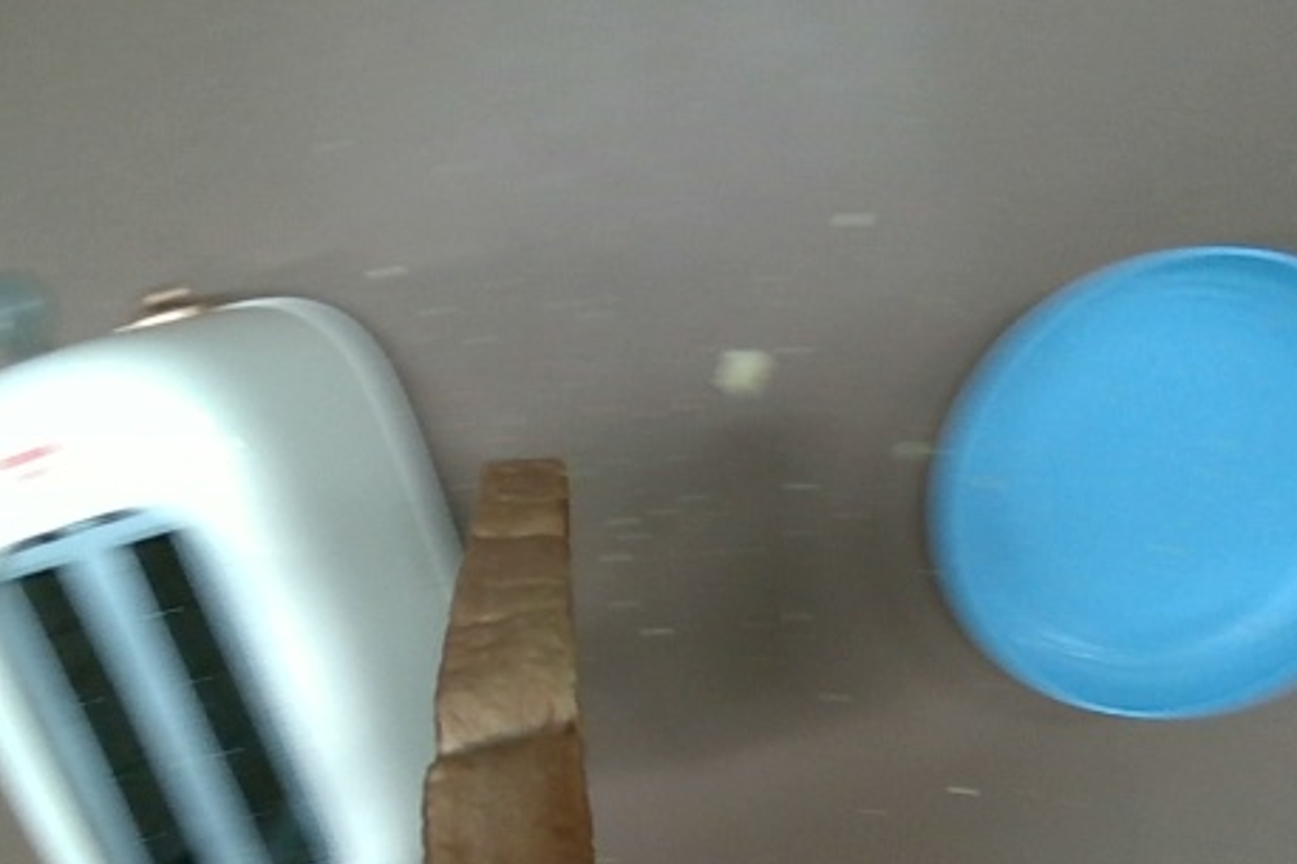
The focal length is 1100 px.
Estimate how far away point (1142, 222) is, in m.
0.44
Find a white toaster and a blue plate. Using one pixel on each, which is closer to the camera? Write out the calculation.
White toaster: pixel (162, 709), depth ≈ 36.1 cm
Blue plate: pixel (1199, 482), depth ≈ 46.5 cm
Comparison: 36.1 < 46.5
Answer: white toaster
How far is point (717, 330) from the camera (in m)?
0.47
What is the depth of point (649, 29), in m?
0.43
